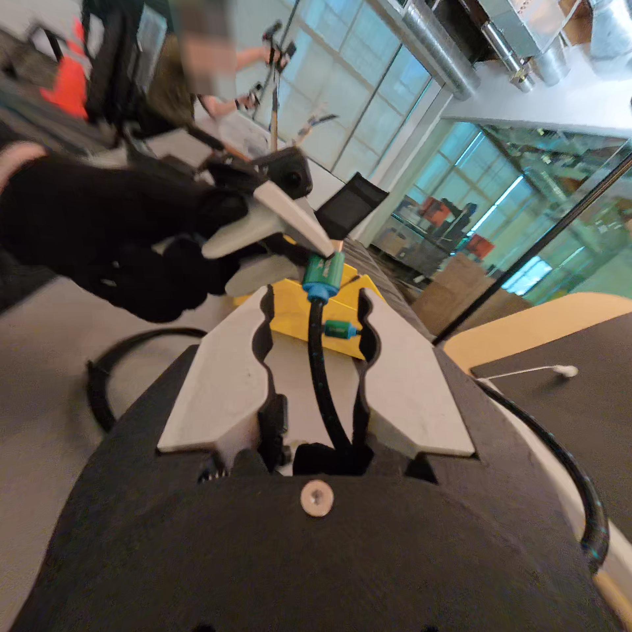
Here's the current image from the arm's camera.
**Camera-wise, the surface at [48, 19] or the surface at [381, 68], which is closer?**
The surface at [48, 19] is in front.

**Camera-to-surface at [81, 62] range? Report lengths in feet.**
Around 8.2 ft.

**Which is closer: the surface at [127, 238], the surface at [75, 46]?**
That's the surface at [127, 238].

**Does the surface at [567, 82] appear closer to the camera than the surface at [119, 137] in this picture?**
No

